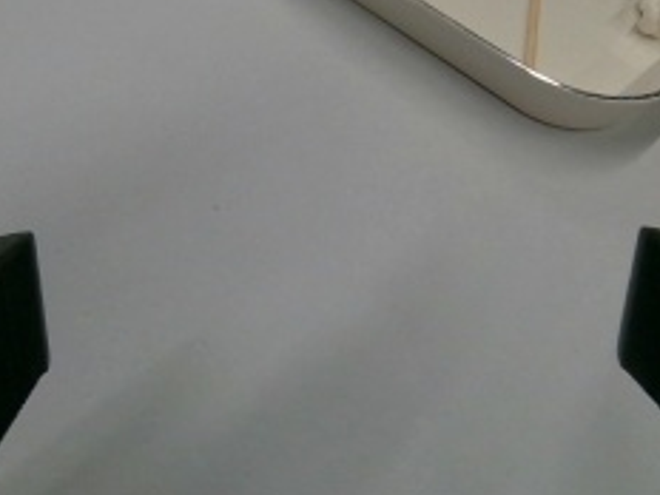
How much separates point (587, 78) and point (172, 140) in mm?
132

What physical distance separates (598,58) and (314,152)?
10.6cm

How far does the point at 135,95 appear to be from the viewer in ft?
0.560

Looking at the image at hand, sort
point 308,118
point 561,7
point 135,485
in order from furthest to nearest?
point 561,7 > point 308,118 > point 135,485

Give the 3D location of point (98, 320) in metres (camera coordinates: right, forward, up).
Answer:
(-0.051, 0.132, -0.016)

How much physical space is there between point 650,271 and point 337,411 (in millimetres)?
66

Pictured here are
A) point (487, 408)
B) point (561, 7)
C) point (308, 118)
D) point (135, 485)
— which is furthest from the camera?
point (561, 7)

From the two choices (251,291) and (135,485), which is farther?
(251,291)

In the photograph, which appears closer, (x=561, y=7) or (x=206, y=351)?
(x=206, y=351)

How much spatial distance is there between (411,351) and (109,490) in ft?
0.224

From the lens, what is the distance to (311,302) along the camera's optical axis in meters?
0.143

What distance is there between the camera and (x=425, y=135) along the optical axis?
17.8 cm

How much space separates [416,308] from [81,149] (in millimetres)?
95

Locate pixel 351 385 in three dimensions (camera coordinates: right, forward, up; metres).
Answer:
(0.004, 0.133, -0.029)

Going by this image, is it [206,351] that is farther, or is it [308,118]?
[308,118]

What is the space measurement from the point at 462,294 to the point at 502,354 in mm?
16

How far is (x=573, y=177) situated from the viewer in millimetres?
178

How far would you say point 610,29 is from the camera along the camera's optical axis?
0.217 m

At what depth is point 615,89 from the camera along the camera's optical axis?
20.0 centimetres

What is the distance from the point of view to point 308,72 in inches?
7.33

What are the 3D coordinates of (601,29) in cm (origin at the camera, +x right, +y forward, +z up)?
(9.2, 21.7, 7.5)

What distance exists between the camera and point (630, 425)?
139mm

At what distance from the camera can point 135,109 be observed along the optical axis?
0.549 feet
